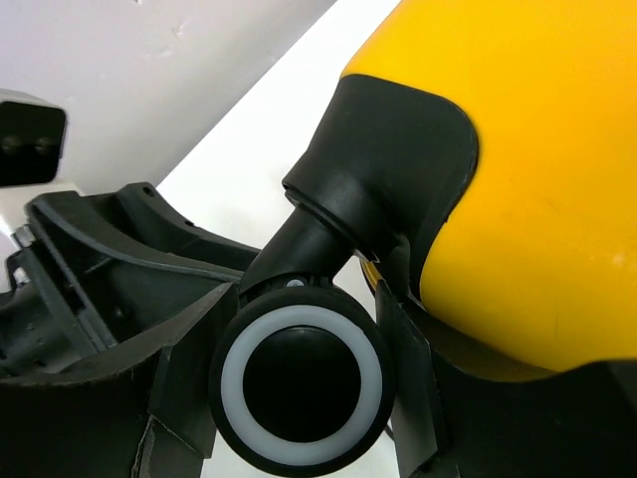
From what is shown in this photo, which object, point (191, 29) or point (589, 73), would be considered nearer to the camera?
point (589, 73)

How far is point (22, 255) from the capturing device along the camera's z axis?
6.84 inches

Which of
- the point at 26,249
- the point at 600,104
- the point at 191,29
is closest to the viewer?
the point at 600,104

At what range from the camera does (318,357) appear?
0.340 ft

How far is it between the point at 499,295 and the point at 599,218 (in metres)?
0.028

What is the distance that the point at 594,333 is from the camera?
87mm

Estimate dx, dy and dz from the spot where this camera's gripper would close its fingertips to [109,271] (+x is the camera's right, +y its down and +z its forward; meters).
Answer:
(-0.090, -0.006, 0.027)

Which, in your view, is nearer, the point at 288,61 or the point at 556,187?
the point at 556,187

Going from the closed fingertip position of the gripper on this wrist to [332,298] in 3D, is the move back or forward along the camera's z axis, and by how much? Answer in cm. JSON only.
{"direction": "back", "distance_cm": 4.2}

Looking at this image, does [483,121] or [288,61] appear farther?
[288,61]

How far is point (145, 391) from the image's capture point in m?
0.072

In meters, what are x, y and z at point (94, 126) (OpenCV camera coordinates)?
(-0.315, -0.160, 0.541)

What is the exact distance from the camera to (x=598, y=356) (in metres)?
0.087

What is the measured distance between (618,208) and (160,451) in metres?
0.109

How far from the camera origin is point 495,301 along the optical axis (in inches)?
3.90

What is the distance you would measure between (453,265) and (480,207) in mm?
16

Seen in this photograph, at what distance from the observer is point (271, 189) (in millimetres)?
455

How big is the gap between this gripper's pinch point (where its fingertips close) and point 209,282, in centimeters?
5.2

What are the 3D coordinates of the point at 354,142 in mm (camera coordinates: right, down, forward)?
(11, -31, 122)

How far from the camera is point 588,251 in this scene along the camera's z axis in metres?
0.087

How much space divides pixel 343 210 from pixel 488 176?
0.135 feet

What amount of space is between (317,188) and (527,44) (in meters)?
0.067

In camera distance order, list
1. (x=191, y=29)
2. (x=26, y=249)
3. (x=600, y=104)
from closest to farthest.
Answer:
(x=600, y=104) → (x=26, y=249) → (x=191, y=29)

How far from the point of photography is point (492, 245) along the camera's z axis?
9.8 cm

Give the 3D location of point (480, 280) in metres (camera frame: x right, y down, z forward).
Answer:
(0.041, 0.010, 0.100)

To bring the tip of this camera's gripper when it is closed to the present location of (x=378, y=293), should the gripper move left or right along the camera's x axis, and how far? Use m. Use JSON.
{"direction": "right", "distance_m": 0.026}

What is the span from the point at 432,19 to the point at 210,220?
0.405 metres
